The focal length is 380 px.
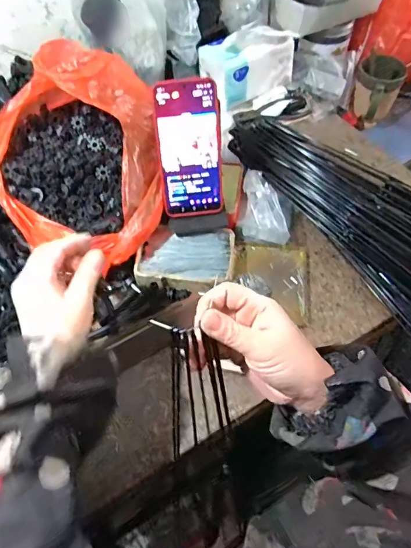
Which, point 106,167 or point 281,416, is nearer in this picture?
point 281,416

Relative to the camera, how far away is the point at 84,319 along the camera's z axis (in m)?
0.324

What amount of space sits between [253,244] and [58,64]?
356 millimetres

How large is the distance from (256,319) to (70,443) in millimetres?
189

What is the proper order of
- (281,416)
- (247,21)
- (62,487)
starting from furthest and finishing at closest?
(247,21) > (281,416) > (62,487)

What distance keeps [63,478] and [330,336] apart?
0.338 meters

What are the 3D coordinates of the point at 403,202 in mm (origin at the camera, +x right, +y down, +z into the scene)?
(281, -103, 545)

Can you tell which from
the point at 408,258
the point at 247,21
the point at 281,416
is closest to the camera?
the point at 281,416

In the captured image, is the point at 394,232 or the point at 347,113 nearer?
the point at 394,232

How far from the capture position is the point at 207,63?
2.116 feet

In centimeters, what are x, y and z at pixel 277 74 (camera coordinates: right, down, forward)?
(12.8, -35.5, 66.3)

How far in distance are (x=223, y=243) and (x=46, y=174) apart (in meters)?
0.249

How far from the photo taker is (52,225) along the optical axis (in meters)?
0.467

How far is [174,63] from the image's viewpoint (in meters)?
0.664

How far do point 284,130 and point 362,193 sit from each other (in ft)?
0.529

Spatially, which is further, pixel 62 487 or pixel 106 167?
pixel 106 167

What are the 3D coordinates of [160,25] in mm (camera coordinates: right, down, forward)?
(-75, -412, 608)

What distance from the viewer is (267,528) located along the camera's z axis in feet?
1.503

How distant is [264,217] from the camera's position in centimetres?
52.5

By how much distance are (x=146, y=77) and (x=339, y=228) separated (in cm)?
41.5

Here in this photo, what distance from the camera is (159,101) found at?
43.4cm

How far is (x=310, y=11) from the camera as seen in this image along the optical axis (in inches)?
24.42

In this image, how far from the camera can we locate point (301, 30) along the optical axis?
64.5 centimetres
